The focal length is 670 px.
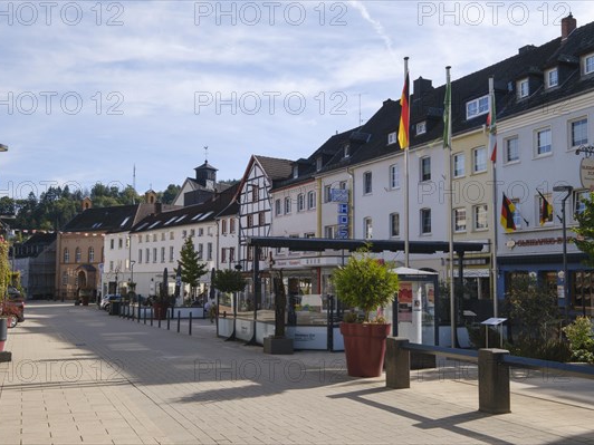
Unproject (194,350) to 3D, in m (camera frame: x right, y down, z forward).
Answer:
(-2.85, 3.59, 18.86)

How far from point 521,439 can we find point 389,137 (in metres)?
33.6

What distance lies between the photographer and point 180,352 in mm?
18188

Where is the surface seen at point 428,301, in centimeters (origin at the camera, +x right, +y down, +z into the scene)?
(334, 202, 1711)

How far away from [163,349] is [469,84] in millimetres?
26018

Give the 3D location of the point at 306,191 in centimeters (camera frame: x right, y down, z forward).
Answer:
(67, -221, 4775)

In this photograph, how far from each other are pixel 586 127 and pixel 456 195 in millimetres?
8130

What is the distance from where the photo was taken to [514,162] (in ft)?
99.5

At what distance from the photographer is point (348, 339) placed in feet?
42.7

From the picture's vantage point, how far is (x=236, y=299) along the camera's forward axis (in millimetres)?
22725

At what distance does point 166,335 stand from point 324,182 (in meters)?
22.4

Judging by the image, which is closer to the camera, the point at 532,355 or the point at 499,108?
the point at 532,355

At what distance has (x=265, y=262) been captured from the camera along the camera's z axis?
49338mm

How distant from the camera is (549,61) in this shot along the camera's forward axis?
97.3ft

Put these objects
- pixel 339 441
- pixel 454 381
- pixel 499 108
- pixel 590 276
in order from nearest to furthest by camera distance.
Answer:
pixel 339 441, pixel 454 381, pixel 590 276, pixel 499 108

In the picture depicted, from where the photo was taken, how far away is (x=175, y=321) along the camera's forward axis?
119 ft

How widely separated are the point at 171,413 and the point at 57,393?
2828 mm

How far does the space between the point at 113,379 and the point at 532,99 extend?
938 inches

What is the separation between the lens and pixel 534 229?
28557mm

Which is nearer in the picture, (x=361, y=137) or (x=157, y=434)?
(x=157, y=434)

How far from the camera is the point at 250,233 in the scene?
185 feet

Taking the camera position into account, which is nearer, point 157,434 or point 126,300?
point 157,434

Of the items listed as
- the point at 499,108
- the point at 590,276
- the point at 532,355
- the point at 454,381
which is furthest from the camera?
the point at 499,108
